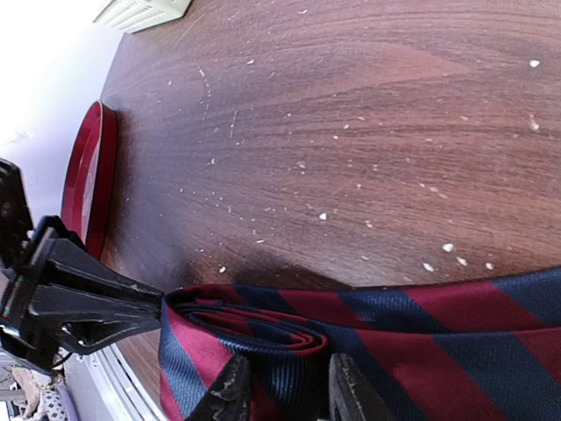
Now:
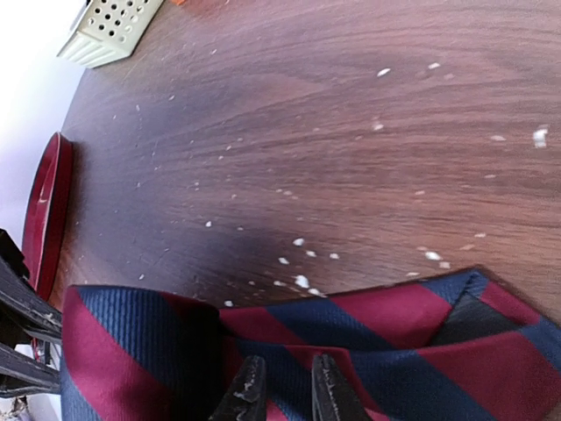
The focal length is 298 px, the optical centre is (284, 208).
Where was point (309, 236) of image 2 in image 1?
[461, 242]
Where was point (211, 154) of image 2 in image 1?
[321, 132]
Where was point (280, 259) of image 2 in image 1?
[424, 265]
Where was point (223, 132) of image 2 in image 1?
[336, 106]
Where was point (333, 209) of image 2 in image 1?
[489, 214]
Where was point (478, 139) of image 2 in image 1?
out of view
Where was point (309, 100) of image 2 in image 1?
[451, 82]
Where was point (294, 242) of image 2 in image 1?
[443, 247]
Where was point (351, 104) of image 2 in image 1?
[502, 95]
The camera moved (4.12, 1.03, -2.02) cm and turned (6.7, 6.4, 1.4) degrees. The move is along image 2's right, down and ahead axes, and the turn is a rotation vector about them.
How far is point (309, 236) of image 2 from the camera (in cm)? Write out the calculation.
In image 1: (461, 242)
Lens distortion: too large to triangulate
Depth by eye ≈ 11.4 cm
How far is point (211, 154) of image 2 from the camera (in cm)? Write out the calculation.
In image 1: (321, 132)
Lens distortion: small
With the camera's turn undone = (321, 132) rotated by (-6.7, -6.4, -1.4) degrees = (286, 168)
Parallax in x = 286 - 211 = 75 px
Pixels from centre = 286 - 284 = 2 px
Depth = (focal length × move right - pixels from centre × move ahead) / parallax = (298 × 4.12 - 2 × (-2.02)) / 75 = (1227.76 - (-4.04)) / 75 = 1231.8 / 75 = 16.4 cm
